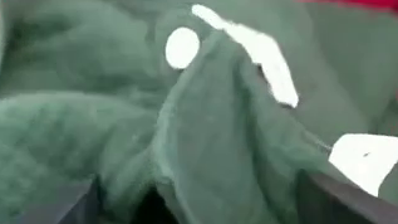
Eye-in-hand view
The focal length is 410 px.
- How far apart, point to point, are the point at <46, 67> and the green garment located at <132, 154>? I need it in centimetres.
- I get 6.4 cm.
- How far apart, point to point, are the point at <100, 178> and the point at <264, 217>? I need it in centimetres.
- I get 4.5 cm.
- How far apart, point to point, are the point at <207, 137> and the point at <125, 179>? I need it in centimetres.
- I get 2.4 cm.
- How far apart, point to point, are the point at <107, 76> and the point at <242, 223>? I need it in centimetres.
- I get 7.6 cm.
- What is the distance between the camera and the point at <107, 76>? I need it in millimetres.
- About 149 mm.
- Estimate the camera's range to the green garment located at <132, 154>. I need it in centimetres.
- It's about 11.1 cm away.
